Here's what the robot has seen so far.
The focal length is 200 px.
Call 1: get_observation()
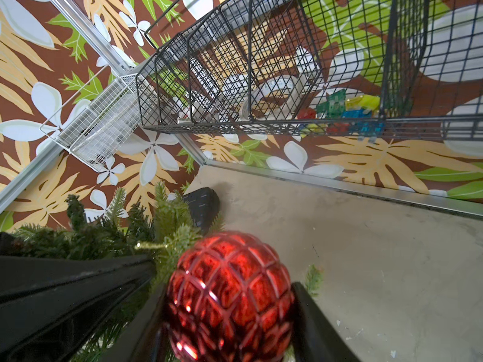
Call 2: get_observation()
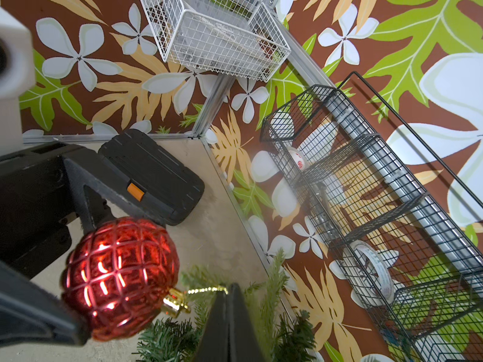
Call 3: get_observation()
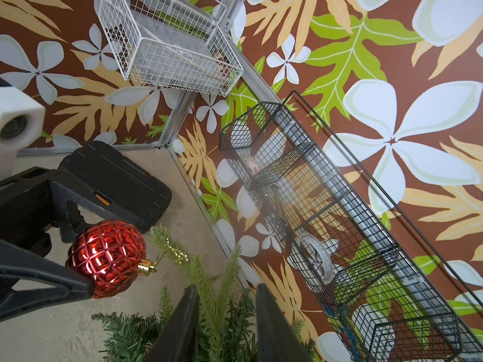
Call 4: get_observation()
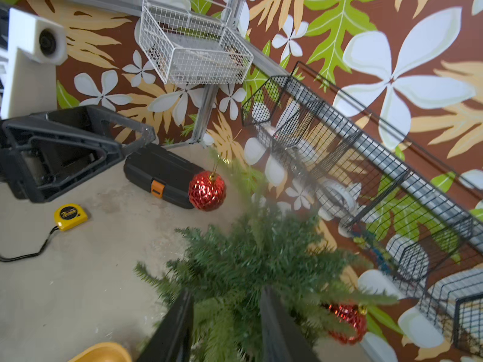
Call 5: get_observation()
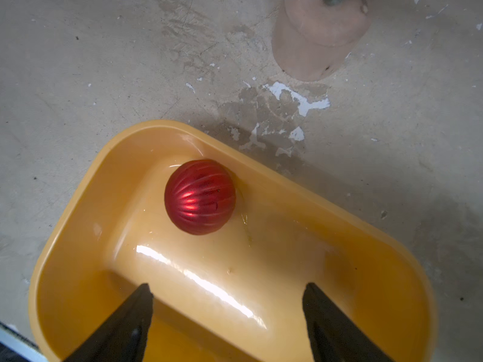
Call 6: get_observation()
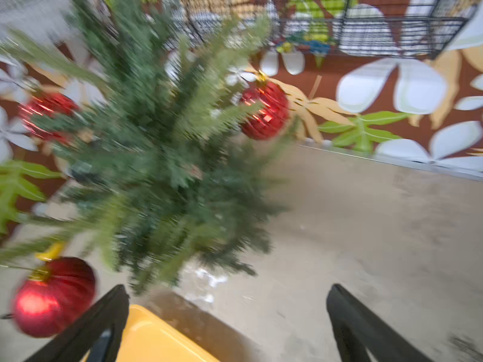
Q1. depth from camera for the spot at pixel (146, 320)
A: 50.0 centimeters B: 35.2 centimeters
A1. B

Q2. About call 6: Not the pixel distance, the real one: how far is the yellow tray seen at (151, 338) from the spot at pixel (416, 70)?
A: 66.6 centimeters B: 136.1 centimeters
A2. A

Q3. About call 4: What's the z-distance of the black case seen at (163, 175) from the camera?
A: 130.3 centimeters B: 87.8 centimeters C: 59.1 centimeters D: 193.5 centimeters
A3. C

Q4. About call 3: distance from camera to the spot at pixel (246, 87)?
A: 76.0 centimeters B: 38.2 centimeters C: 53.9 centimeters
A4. C

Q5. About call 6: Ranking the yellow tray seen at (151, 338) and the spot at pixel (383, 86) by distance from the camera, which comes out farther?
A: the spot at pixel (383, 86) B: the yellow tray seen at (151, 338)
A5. A

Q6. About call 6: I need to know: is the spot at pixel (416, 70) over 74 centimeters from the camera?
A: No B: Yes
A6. A

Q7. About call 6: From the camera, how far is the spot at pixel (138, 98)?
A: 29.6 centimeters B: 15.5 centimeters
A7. B

